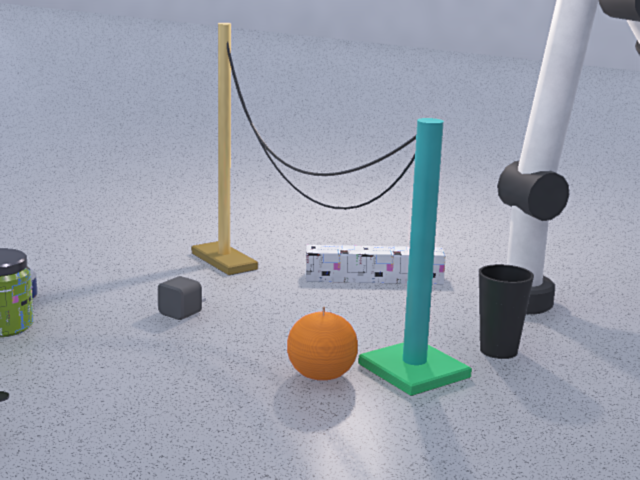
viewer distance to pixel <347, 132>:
8.1 ft.
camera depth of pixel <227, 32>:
4.6 ft.
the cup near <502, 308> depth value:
3.9 ft.
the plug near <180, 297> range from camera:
4.2 ft.
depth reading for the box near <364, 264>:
4.7 ft.
